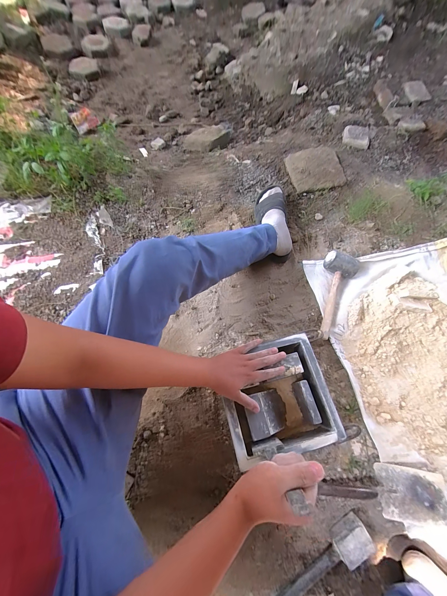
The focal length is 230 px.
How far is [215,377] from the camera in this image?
463 mm

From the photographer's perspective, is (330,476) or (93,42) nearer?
(330,476)

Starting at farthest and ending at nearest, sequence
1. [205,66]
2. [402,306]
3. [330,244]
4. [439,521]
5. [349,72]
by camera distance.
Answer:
[205,66]
[349,72]
[330,244]
[402,306]
[439,521]

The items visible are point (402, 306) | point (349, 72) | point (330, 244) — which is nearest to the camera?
point (402, 306)

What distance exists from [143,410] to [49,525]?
35.2 cm

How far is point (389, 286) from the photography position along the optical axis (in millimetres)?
706

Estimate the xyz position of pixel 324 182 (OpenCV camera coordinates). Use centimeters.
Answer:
(39.8, -45.3, 88.4)

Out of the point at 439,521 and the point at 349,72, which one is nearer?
the point at 439,521

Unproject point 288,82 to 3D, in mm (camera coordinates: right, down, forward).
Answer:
(398, -1323, 1385)

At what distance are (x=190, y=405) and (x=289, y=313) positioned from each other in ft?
1.322

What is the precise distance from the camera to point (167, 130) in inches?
56.89

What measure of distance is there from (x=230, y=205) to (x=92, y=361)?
29.52 inches

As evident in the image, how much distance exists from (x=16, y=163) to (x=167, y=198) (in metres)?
0.553

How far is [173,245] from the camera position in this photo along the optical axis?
0.492 metres

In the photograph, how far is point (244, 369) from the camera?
0.515 metres

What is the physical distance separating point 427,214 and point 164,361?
3.523 feet

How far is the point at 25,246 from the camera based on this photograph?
31.19 inches

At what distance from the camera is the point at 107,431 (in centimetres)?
37.4

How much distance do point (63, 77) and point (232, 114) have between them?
1176 mm

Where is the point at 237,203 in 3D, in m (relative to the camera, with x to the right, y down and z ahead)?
(0.056, -0.373, 0.886)

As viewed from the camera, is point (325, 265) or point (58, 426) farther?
point (325, 265)

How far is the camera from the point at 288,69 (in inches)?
55.69

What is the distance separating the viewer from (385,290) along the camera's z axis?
0.710 metres
